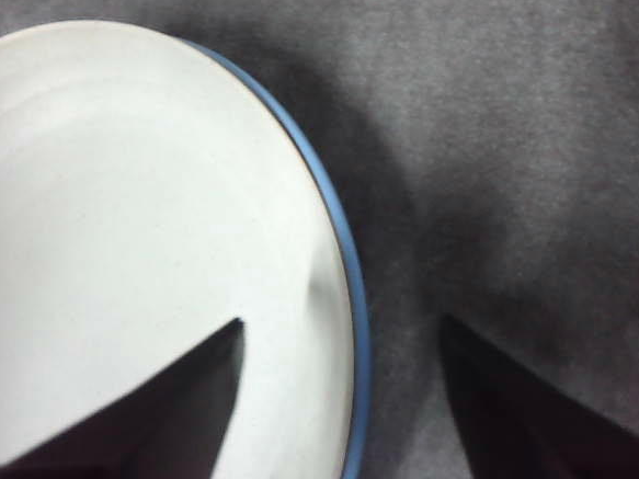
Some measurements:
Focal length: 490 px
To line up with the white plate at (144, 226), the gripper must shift left.
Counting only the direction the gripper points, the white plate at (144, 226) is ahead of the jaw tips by 2.1 in.
